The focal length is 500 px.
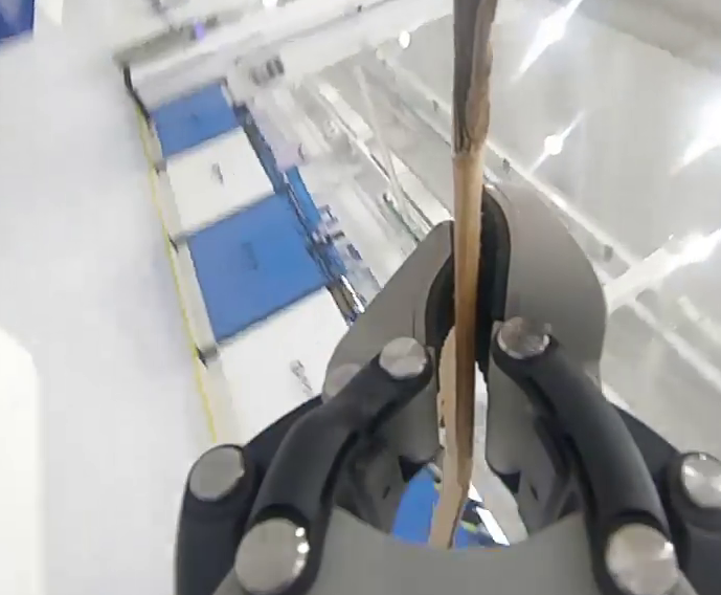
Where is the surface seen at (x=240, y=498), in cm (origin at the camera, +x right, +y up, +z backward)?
(-1.6, -2.8, -7.9)

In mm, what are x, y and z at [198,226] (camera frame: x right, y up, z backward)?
(-1589, 712, -5365)

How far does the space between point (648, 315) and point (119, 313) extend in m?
4.508

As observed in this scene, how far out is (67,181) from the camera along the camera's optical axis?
11.532 ft

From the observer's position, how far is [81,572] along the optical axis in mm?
1930

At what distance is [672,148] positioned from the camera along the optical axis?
398.5cm

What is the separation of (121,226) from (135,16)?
3425 millimetres

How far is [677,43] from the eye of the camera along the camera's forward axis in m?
3.565

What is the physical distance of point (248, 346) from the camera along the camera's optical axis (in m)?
4.426

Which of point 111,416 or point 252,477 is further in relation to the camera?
point 111,416

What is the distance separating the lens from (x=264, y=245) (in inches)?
199.91

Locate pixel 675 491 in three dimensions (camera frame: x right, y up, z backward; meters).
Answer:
(0.044, -0.028, -0.067)

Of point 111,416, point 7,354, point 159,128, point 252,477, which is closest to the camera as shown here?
point 252,477

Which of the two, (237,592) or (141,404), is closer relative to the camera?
(237,592)

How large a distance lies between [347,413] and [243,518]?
20mm

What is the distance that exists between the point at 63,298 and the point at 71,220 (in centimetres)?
76.1

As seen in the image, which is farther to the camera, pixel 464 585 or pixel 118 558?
pixel 118 558

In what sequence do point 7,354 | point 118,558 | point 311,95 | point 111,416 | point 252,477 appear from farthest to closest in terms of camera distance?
point 311,95
point 111,416
point 118,558
point 7,354
point 252,477

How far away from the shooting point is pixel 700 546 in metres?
0.062

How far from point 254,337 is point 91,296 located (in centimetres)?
155.5

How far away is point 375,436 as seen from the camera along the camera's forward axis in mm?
82

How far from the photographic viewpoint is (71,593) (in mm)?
1837

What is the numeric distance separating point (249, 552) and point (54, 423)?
2.496m
